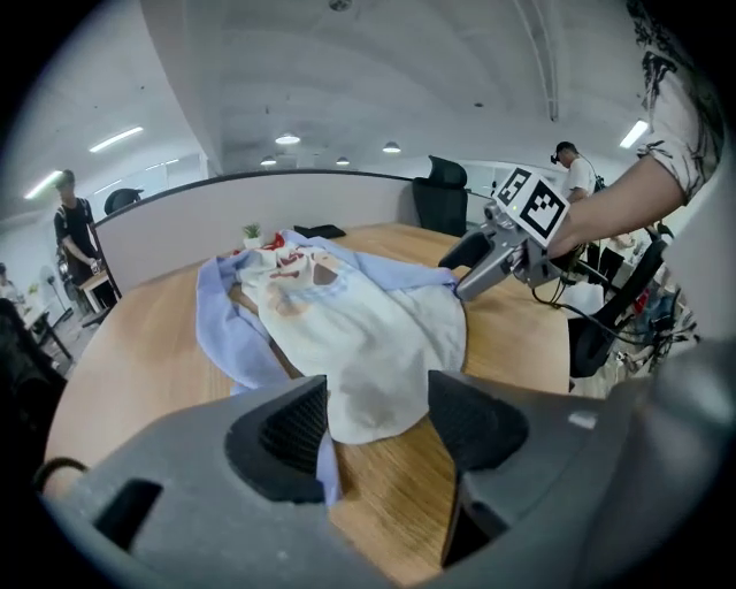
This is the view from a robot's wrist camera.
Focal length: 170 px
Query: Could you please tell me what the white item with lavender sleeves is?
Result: A long-sleeved top
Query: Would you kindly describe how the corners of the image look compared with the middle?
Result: Black, with a fisheye vignette
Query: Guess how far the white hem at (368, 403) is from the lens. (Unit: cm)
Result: 11.9 cm.
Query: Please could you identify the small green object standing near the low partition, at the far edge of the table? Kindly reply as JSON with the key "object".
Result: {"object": "potted plant"}
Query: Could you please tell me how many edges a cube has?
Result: Twelve
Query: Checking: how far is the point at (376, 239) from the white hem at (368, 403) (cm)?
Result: 53.4 cm.
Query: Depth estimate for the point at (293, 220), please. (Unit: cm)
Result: 59.4 cm.
